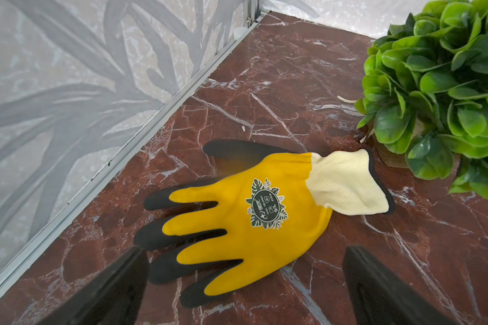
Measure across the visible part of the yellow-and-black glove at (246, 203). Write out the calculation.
Real span ≈ 19.6 cm
Edge pixels: (162, 247), (347, 151)
Span in pixels = sqrt((347 - 162)^2 + (247 - 151)^2) = 208 px
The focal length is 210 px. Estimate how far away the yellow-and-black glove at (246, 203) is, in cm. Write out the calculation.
Distance = focal length * real span / span in pixels = 210 * 19.6 / 208 = 19.8 cm
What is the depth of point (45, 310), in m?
0.17
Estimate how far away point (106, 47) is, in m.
0.25
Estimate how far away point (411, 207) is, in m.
0.21
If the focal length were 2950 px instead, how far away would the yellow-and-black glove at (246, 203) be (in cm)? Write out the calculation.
Distance = focal length * real span / span in pixels = 2950 * 19.6 / 208 = 278.0 cm
